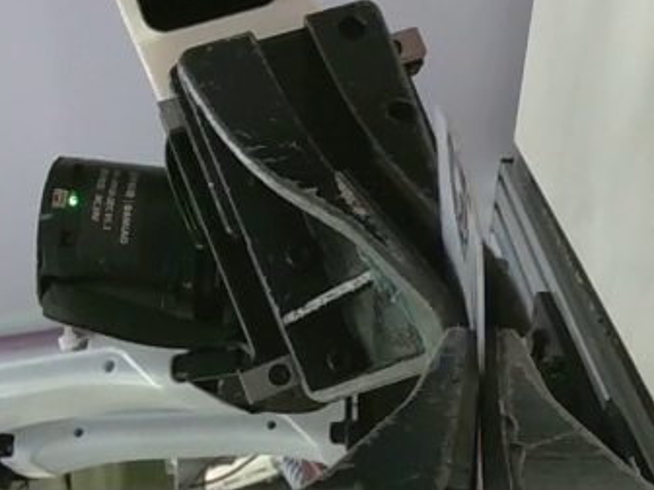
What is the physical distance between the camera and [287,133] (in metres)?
0.216

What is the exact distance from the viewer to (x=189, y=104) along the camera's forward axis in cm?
23.3

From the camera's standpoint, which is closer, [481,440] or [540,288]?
[481,440]

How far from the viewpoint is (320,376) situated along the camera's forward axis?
8.07 inches

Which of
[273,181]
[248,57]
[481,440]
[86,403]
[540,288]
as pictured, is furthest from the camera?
[540,288]

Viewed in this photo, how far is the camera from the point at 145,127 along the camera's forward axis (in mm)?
757

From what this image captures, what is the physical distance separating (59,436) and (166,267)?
0.243m

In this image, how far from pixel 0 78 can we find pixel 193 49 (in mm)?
559

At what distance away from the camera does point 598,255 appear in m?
0.505

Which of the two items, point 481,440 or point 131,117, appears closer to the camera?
point 481,440

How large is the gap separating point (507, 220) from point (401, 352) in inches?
22.21

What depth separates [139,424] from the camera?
0.508m

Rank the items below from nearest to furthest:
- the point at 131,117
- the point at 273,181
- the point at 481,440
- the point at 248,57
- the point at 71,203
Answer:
the point at 481,440
the point at 273,181
the point at 248,57
the point at 71,203
the point at 131,117

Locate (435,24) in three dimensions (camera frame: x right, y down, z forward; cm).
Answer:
(9.4, -18.9, 71.6)

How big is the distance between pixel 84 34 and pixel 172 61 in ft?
1.657

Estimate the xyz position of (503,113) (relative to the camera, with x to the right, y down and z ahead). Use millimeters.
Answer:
(161, -120, 751)

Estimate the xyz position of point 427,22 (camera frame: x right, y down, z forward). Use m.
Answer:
(0.087, -0.190, 0.716)

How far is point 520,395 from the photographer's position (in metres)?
0.105

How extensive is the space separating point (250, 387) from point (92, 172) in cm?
12.1

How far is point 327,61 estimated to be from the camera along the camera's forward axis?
8.93 inches

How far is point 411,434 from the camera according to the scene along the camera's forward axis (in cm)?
9.5

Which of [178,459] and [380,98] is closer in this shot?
[380,98]

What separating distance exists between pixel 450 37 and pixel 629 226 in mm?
322
